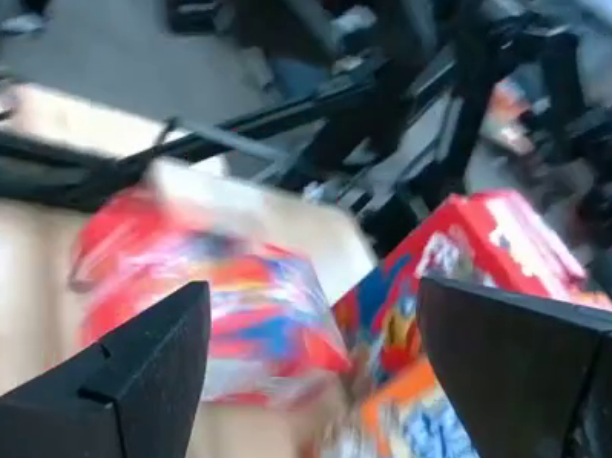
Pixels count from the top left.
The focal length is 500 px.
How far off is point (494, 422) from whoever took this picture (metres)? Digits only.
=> 0.081
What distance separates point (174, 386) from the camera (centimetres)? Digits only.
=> 8.0
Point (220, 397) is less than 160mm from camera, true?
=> no
